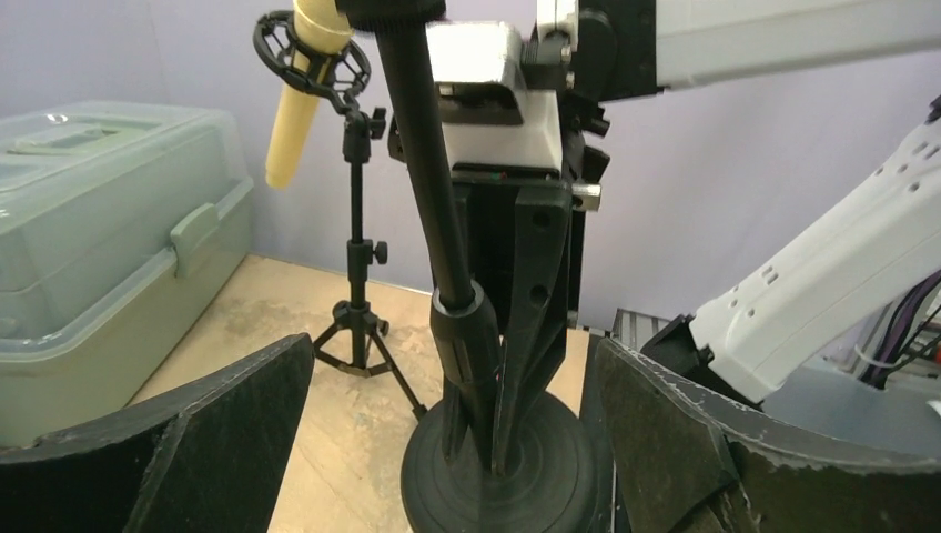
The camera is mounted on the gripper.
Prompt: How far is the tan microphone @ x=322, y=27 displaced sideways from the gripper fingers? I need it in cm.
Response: 11.3 centimetres left

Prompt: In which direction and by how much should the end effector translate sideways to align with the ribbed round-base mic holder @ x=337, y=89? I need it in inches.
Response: 4.5 inches left

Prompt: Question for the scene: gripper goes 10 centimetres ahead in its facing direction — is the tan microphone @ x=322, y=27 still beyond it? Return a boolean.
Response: True

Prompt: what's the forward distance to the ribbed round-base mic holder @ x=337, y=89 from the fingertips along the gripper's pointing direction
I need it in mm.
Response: 313 millimetres

